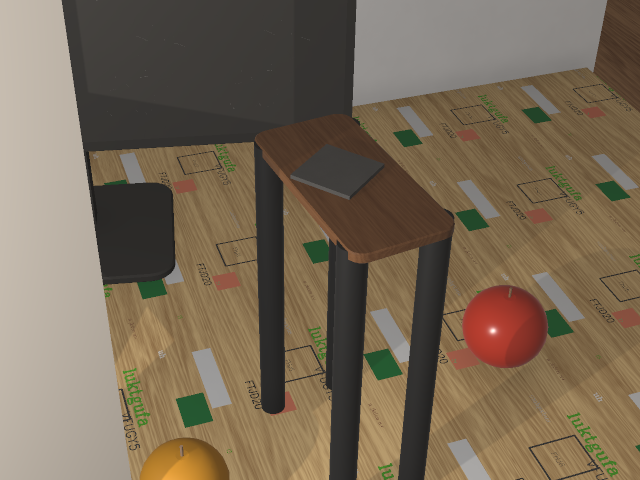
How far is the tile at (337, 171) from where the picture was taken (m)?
about 0.722 m
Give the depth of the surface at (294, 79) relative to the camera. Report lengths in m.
about 1.029 m
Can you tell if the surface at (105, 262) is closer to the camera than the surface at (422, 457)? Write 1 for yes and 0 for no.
0
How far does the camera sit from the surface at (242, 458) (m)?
about 0.875 m
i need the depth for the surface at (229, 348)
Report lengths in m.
about 0.982 m
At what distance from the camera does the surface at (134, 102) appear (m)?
about 1.021 m
